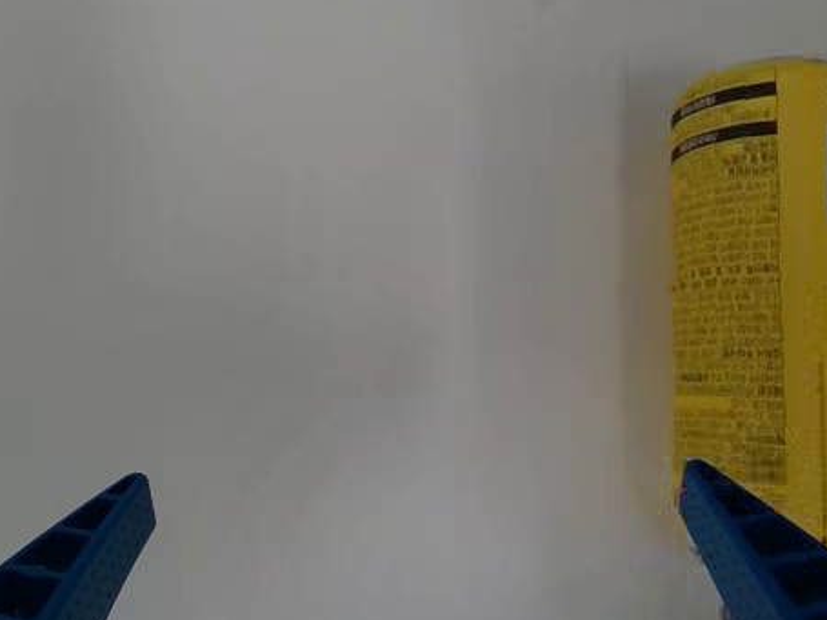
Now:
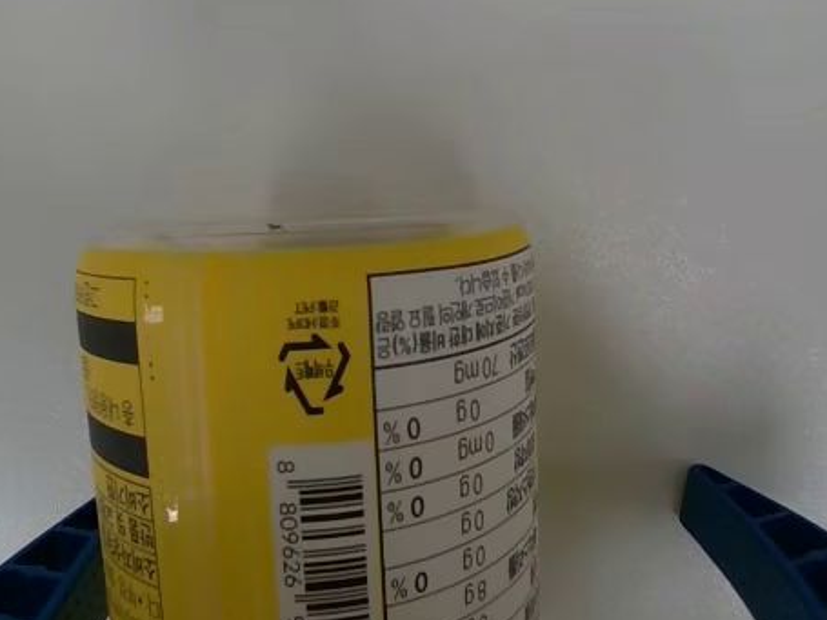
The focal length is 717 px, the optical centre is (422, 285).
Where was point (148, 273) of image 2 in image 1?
[782, 65]
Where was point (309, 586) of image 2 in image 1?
out of view
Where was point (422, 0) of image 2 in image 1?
[749, 38]
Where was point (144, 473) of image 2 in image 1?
[774, 133]
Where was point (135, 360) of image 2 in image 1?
[774, 94]
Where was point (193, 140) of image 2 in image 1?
[650, 80]
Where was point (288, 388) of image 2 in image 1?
out of view
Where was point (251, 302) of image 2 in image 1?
[821, 75]
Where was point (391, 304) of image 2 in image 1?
out of view
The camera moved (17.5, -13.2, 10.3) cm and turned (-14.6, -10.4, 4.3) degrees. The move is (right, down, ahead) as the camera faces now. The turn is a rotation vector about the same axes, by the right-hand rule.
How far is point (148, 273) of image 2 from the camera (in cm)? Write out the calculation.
Same point in image 1: (782, 65)
Lens distortion: small
Corrected for the turn = (782, 65) rotated by (14.6, 10.4, -4.3) degrees = (1001, -245)
Shift in x = 1001 − 148 = 853 px
Pixels from centre = 1001 − 422 = 579 px
Depth = (focal length × move right − pixels from centre × move ahead) / shift = (717 × 17.5 − 579 × 10.3) / 853 = (12547.5 − 5963.7) / 853 = 6583.8 / 853 = 7.7 cm
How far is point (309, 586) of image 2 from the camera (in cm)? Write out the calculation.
Same point in image 1: out of view, so can't triangulate
Estimated depth ≈ 7.7 cm
